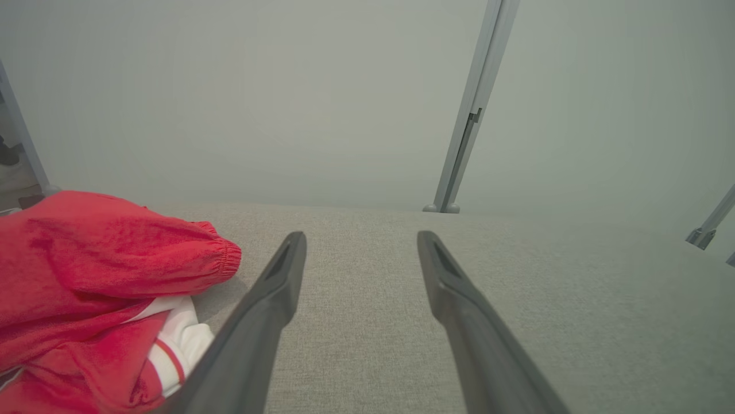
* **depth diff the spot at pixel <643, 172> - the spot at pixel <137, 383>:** 67.0 cm
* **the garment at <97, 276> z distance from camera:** 16.6 cm
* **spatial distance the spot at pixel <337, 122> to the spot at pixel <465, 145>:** 33.5 cm
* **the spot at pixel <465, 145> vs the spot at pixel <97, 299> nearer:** the spot at pixel <97, 299>
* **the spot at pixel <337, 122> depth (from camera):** 65.1 cm
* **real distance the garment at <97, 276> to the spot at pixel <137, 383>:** 6.9 cm
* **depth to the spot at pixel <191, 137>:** 62.2 cm
